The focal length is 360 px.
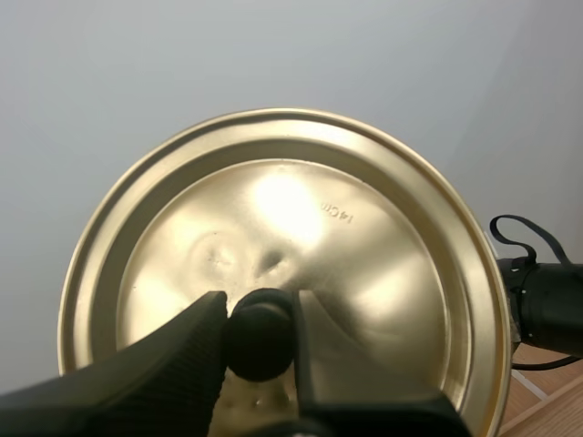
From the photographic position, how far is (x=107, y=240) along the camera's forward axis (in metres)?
0.14

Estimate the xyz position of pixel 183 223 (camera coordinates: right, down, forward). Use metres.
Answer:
(-0.048, 0.002, 0.149)

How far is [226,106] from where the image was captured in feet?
1.41

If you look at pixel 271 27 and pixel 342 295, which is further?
pixel 271 27

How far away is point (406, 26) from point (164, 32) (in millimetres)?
300

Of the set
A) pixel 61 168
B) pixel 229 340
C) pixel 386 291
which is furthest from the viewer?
pixel 61 168

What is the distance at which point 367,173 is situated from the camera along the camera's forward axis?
13.9 cm

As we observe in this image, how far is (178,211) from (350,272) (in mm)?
76

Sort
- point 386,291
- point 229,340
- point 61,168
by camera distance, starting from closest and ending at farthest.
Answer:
point 229,340 < point 386,291 < point 61,168

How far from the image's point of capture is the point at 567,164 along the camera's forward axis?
23.27 inches

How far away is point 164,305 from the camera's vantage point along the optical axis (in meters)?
0.14

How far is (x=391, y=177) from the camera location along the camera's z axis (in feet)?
0.44

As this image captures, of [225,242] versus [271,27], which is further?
[271,27]

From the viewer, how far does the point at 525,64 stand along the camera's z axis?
1.693ft

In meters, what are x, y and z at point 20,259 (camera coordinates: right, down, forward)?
(-0.319, 0.049, 0.403)

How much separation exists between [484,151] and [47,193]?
1.938 feet

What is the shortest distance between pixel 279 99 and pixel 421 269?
0.35 metres

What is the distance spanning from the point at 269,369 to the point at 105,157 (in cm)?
38.5

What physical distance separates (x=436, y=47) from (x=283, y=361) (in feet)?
1.62

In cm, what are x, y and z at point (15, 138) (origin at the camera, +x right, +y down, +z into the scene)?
(-30.6, -8.6, 38.1)

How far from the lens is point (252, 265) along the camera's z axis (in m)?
0.14

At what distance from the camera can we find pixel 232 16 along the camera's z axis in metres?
0.40

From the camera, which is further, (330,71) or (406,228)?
(330,71)
